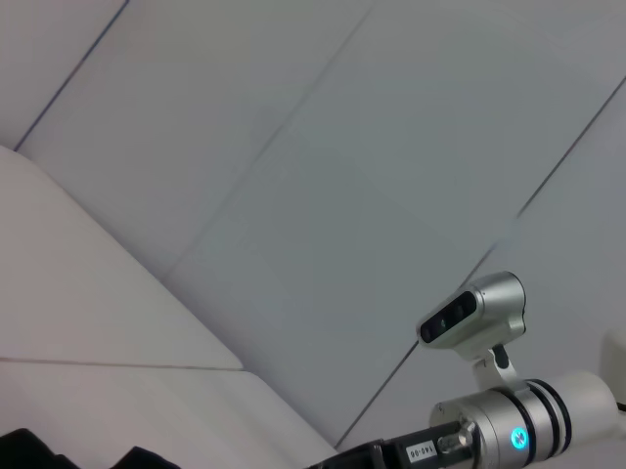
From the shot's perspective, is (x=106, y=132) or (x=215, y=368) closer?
(x=215, y=368)

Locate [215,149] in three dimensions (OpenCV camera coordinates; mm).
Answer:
(-150, -147, 985)

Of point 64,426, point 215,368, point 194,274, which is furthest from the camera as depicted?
point 194,274

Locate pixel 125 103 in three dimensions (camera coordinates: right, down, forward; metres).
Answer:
(-0.316, -0.236, 1.048)

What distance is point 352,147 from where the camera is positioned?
0.92 m

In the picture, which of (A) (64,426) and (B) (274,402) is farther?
(B) (274,402)

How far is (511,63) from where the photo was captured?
0.87 m

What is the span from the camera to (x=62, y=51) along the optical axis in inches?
41.16

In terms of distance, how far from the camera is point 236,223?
95.3 cm

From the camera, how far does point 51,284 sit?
0.65 metres

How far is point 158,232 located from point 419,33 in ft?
1.71

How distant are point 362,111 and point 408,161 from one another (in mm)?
110

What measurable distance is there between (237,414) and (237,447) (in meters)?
0.08

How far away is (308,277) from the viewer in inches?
35.56

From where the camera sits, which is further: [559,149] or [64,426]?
[559,149]

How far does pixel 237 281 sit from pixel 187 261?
0.311 feet

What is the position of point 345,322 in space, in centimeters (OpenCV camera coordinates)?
(5.8, 12.5, 87.5)

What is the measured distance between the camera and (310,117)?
3.107 feet

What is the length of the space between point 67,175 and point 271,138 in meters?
0.38

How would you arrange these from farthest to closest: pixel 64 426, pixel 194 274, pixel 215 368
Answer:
pixel 194 274, pixel 215 368, pixel 64 426

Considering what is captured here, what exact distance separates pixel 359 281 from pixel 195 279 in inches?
10.54

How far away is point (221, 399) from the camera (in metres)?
0.70

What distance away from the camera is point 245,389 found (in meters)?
0.78
